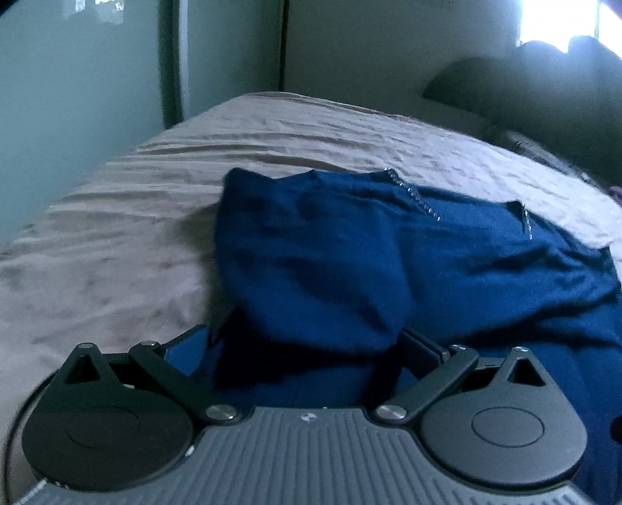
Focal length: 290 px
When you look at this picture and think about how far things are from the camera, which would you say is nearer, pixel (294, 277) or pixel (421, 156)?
It's pixel (294, 277).
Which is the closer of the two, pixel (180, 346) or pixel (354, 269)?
Pixel (180, 346), I think.
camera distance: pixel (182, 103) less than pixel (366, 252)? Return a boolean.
false
